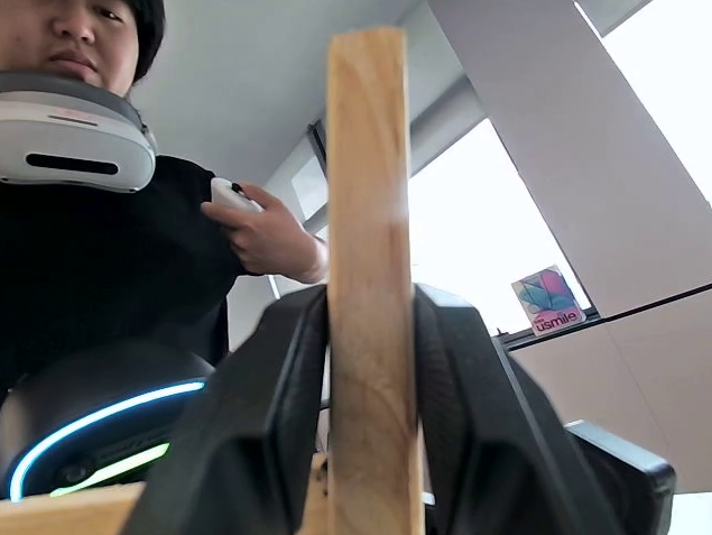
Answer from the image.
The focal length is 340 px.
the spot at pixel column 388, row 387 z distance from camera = 84 mm
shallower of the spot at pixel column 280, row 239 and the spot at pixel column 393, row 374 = The spot at pixel column 393, row 374
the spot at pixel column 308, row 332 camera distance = 77 mm
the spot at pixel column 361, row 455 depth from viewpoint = 83 mm
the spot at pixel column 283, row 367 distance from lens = 64 mm
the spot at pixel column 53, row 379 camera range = 172 mm
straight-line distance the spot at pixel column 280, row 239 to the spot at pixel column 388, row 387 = 392 mm
